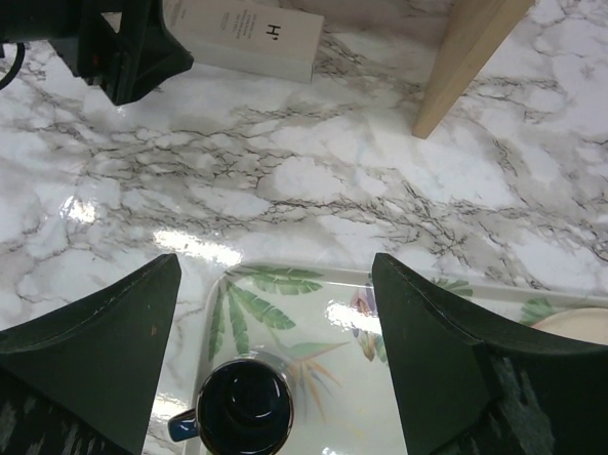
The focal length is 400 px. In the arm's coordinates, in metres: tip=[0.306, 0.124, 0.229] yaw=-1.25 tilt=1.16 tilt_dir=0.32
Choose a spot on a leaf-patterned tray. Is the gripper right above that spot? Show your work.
Leaf-patterned tray: at (312, 317)
Going straight down, the gripper lands at: (282, 304)
Error right in the image ≈ 0.026 m
Error up in the image ≈ -0.011 m
Image right, in the arm's axes = (cos(yaw), sin(yaw)) = (cos(-1.25), sin(-1.25)) = (0.315, -0.949)
Image up, in the arm's axes = (-sin(yaw), cos(yaw)) = (0.949, 0.315)
Move = error right * image right + error up * image up = 0.026 * (0.315, -0.949) + (-0.011) * (0.949, 0.315) = (-0.002, -0.028) m
New position = tip + move = (0.306, 0.124) + (-0.002, -0.028) = (0.304, 0.096) m
Distance to move = sqrt((-0.002)^2 + (-0.028)^2) = 0.028 m
Lined up (within 0.02 m)? 0.028 >= 0.02, so no
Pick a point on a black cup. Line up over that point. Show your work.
Black cup: at (241, 414)
Going straight down, the gripper lands at: (282, 304)
Error right in the image ≈ -0.028 m
Error up in the image ≈ -0.079 m
Image right, in the arm's axes = (cos(yaw), sin(yaw)) = (cos(-1.25), sin(-1.25)) = (0.315, -0.949)
Image up, in the arm's axes = (-sin(yaw), cos(yaw)) = (0.949, 0.315)
Move = error right * image right + error up * image up = -0.028 * (0.315, -0.949) + (-0.079) * (0.949, 0.315) = (-0.084, 0.002) m
New position = tip + move = (0.306, 0.124) + (-0.084, 0.002) = (0.222, 0.126) m
Distance to move = sqrt((-0.084)^2 + 0.002^2) = 0.084 m
Lined up to begin with (within 0.02 m)? 0.084 >= 0.02, so no
